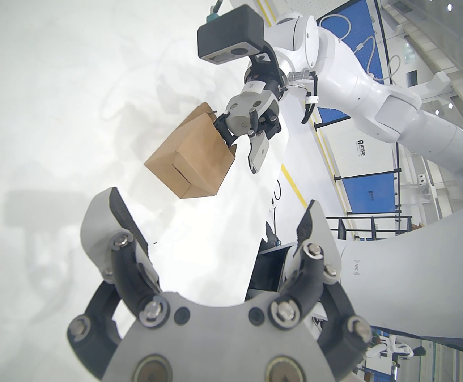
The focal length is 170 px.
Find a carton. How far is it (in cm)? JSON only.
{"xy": [191, 159], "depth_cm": 21.0}
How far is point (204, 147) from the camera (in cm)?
22.8
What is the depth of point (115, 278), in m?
0.068
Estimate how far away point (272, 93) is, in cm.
22.3
